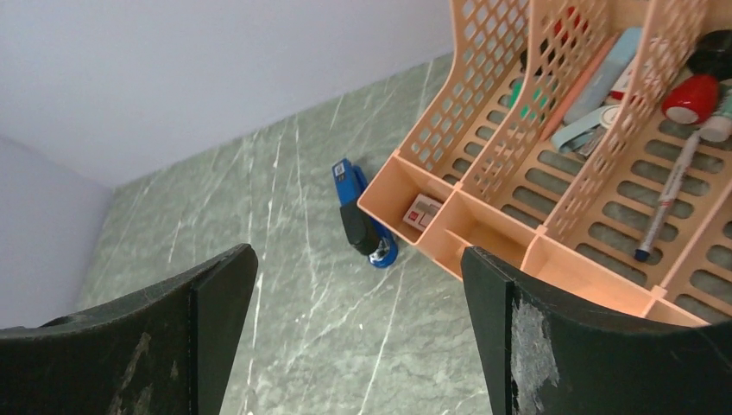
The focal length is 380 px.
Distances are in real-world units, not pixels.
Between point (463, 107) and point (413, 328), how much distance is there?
0.25m

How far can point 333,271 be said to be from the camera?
469 millimetres

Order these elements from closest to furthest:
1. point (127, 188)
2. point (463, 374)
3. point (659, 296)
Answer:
point (659, 296)
point (463, 374)
point (127, 188)

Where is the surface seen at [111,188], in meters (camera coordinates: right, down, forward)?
(-0.615, -0.039, 0.875)

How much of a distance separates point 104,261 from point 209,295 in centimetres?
82.9

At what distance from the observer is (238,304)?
130 millimetres

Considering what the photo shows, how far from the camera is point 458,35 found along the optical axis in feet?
1.18

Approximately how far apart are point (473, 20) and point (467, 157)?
14.3cm

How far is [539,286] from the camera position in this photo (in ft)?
0.31

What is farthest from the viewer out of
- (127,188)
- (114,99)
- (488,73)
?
(127,188)

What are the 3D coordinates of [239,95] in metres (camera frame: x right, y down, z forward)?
(-0.217, -0.179, 0.607)

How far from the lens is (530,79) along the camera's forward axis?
0.33m

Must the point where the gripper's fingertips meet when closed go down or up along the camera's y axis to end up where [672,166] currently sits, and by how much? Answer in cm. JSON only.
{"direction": "up", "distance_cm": 5.4}

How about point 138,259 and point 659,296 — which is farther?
point 138,259

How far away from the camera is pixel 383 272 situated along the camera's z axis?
0.43 meters

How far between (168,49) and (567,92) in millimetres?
525

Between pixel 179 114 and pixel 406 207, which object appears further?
pixel 179 114

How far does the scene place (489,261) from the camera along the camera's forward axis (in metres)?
0.12

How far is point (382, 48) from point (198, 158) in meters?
0.43

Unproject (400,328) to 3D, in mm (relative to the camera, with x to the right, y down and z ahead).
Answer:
(30, 131, 398)

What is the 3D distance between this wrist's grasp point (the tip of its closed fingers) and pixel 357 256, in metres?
0.32

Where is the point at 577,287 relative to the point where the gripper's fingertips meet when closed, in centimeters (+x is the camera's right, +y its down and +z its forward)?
(17.2, 4.7, 15.2)

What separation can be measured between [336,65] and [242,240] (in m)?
0.30

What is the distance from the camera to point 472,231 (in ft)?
1.25

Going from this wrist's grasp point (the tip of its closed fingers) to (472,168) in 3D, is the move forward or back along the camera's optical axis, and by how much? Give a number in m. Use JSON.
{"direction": "forward", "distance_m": 0.180}

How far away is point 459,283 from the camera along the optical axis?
38.6 cm

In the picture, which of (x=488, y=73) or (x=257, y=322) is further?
(x=257, y=322)
